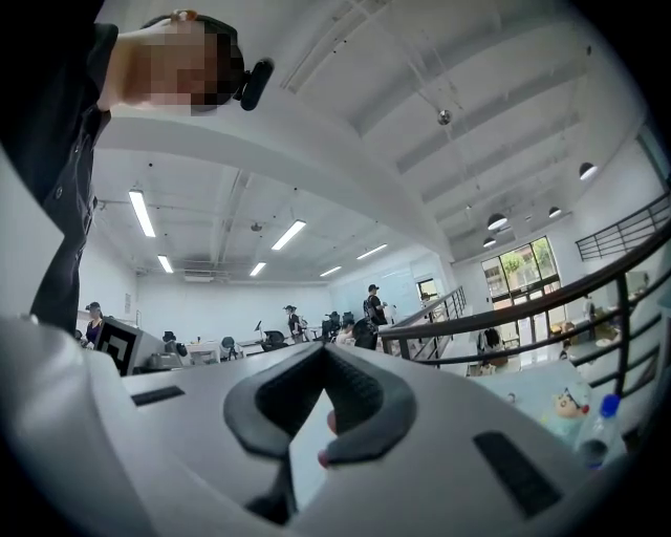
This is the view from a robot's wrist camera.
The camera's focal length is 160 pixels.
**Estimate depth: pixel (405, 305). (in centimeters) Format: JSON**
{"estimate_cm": 488.7}

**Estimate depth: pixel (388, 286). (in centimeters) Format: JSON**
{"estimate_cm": 536.0}

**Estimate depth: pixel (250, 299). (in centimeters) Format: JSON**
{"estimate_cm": 530.6}

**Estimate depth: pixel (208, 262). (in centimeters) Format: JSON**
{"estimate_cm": 459.2}

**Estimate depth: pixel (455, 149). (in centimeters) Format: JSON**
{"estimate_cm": 215.1}

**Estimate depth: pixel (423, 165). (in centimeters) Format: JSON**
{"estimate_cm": 258.3}

